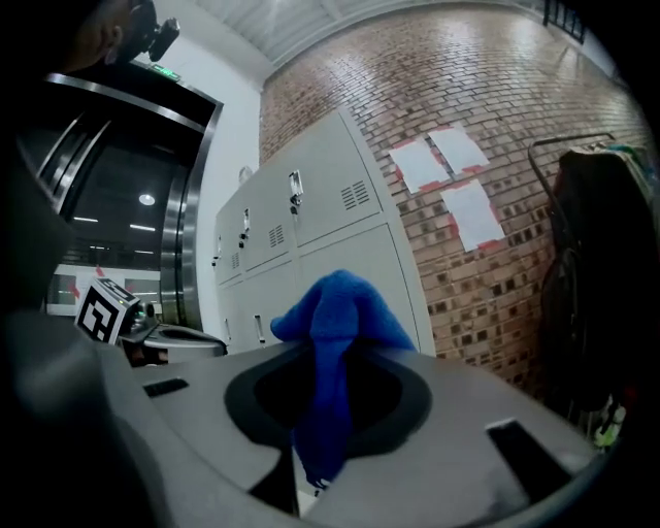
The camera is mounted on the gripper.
Query: What's the range from the camera to point [308, 270] (centimetres)? Leave out the unit.
Result: 43
Query: Depth estimate for the blue cloth at [336, 310], please. Report lengths in centimetres. Leave out the unit.
Result: 9
Query: Which of point [400, 200] and point [406, 276] is the camera farther from?
Result: point [400, 200]
Query: Find the distance between point [442, 249] and the camera. Report lengths in centimetres. Leave out the unit.
Result: 60
Query: For this image, determine the depth of point [394, 221]. Report lengths in centimetres. Leave out the unit.
Result: 32
Query: So is point [299, 125] further from the camera than 190 centimetres, would you say? True or false?
Result: False.
Query: What depth would a depth sensor at the camera report for point [292, 156] (centimetres)? Leave out the unit.
Result: 51
